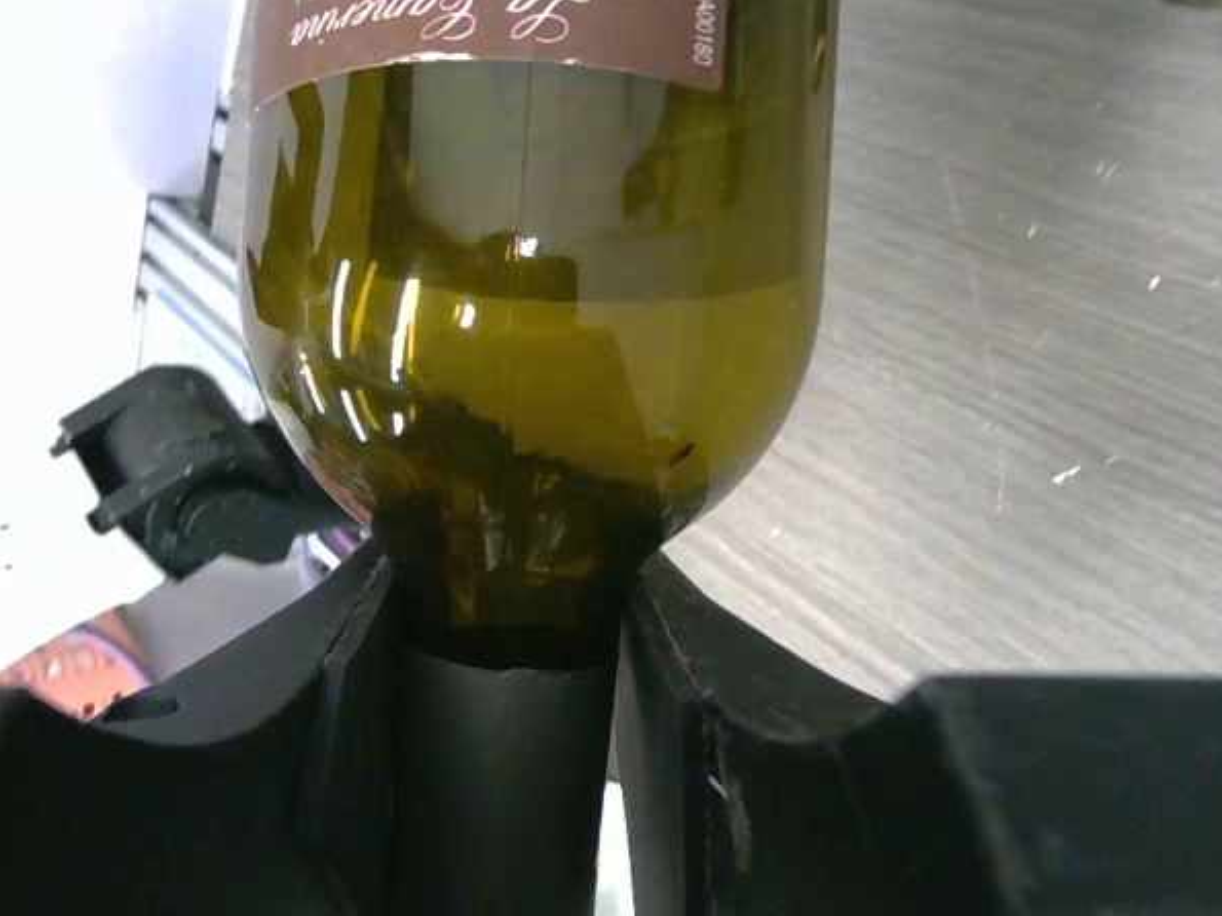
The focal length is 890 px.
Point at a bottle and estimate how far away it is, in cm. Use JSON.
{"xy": [535, 208], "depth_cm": 8.1}
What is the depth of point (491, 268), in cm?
8.3
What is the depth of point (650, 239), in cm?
8.4
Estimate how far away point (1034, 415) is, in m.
0.26
